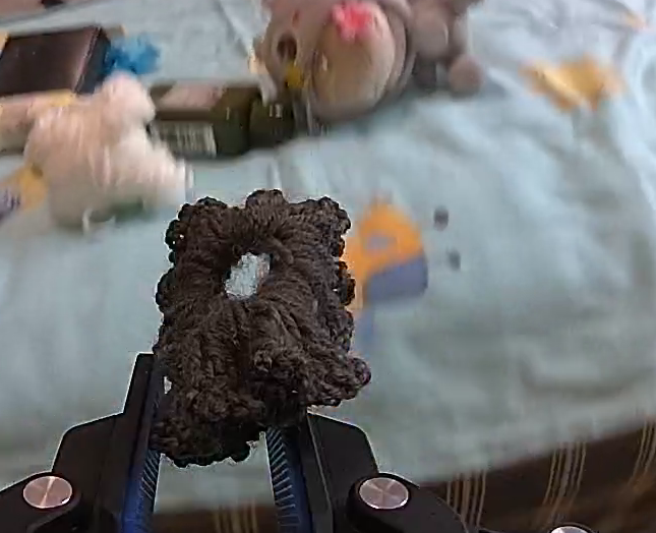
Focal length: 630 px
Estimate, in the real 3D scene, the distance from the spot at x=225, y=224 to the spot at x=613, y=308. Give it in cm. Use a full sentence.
From the spot at x=225, y=224 to the spot at x=613, y=308 it is 16.0 cm.

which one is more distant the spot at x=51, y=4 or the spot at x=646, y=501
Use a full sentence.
Comparing how far the spot at x=51, y=4 and the spot at x=646, y=501 are from the camera, the farther is the spot at x=51, y=4.

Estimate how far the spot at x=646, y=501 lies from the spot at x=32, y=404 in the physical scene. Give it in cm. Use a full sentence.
The vector from the spot at x=32, y=404 to the spot at x=646, y=501 has a length of 25.2 cm.

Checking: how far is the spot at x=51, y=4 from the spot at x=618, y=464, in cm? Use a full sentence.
The direct distance between the spot at x=51, y=4 and the spot at x=618, y=464 works out to 72.5 cm.

